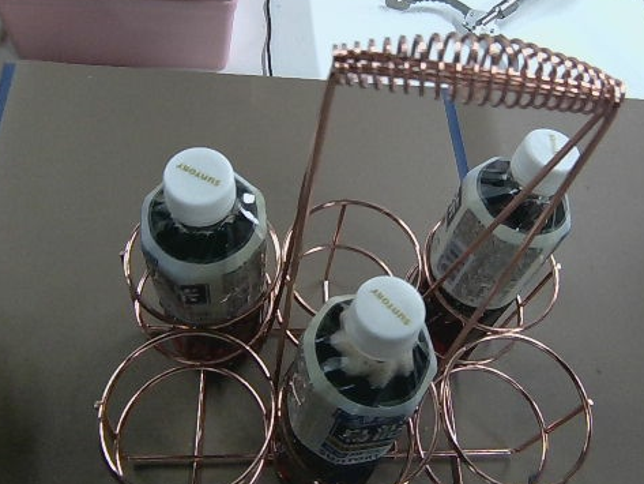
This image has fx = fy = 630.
(1) Pixel (146, 3) farther than pixel (104, 184) by? Report lengths in metres. Roughly is fine. Tell me briefly.
Solution: It's 0.11 metres farther away.
(2) Say whether pixel (417, 386) is located less than 0.2 metres from the camera that shot this.
Solution: no
(3) What's the camera's distance to pixel (218, 307)? Report lengths in metres. Roughly is fine. Tell me briefly.
Solution: 0.33 metres, roughly.
(4) How far from the camera would you say pixel (400, 295) is? Report lengths in metres. Roughly is fine. Tell me briefly.
Solution: It's roughly 0.26 metres from the lens.
(5) Estimate the distance from the camera to pixel (617, 176). Report lengths in metres. Roughly is fine. Tell me briefly.
Solution: It's about 0.59 metres away.
(6) Estimate, in the real 3D scene, the distance from pixel (179, 67) to pixel (218, 307). Report lengths in metres. Roughly is fine. Tell me briefly.
Solution: Somewhere around 0.46 metres.
(7) How far from the camera would you say pixel (179, 67) is? Report lengths in metres. Roughly is fine. Tell me briefly.
Solution: Its depth is about 0.71 metres.
